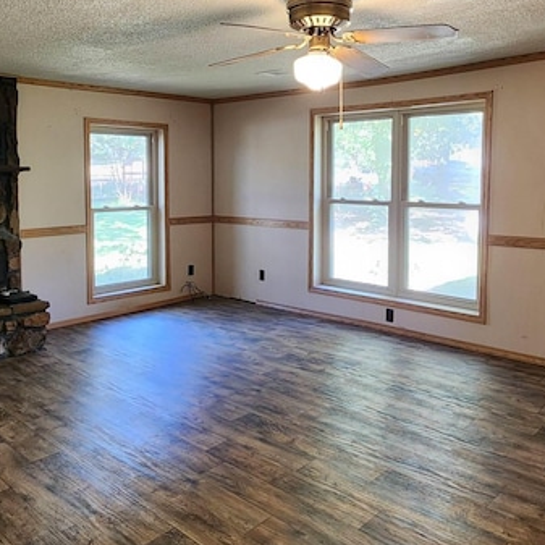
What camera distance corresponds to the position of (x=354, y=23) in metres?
3.19

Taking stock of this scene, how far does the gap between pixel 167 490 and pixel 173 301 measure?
3937mm

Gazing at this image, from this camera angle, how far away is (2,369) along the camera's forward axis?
4.41 m

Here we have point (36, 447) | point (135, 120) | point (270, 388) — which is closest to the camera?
point (36, 447)

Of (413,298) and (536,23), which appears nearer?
(536,23)

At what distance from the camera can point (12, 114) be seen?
4.94 m

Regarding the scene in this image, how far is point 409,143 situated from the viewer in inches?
199

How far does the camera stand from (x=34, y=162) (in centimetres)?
518

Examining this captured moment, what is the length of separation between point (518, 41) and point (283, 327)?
320 cm

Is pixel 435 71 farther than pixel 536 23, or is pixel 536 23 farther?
pixel 435 71

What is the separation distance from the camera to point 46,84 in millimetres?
5136

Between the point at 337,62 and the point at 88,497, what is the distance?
7.71 feet

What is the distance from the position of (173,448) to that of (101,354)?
182 cm

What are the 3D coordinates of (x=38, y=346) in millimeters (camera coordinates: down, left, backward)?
(607, 1970, -4827)

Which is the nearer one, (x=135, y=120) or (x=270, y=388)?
(x=270, y=388)

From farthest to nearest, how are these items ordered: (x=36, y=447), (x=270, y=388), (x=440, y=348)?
(x=440, y=348) > (x=270, y=388) > (x=36, y=447)

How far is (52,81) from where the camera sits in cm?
516

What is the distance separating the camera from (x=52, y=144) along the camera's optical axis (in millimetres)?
5280

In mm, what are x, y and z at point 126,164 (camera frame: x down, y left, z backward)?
(-1196, 1581, -6033)

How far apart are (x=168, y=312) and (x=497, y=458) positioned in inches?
153

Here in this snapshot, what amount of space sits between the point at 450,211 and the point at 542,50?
1.46m

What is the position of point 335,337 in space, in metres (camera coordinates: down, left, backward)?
(0.57, -0.58, -5.16)

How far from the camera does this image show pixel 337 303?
5.70 m
